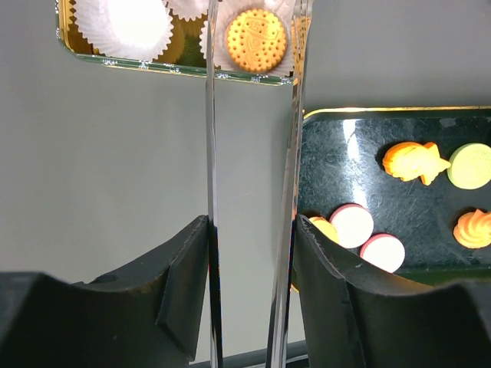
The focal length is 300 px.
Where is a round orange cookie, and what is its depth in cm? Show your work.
Pixel: (256, 36)
Edges: (226, 41), (286, 41)
Span in the image = 286 - 226 = 60 px
True span ≈ 4.8 cm
Depth = focal length * true span / span in the image = 300 * 4.8 / 60 = 24.0 cm
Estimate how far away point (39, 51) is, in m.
0.247
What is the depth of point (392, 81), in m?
0.267
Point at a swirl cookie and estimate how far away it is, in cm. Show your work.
Pixel: (472, 229)
Edges: (472, 212), (472, 248)
Span in the image = 248 - 212 = 36 px
True span ≈ 3.7 cm
Depth = focal length * true span / span in the image = 300 * 3.7 / 36 = 30.8 cm
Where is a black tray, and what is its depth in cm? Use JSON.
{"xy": [347, 142], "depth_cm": 27.7}
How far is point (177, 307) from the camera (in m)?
0.085
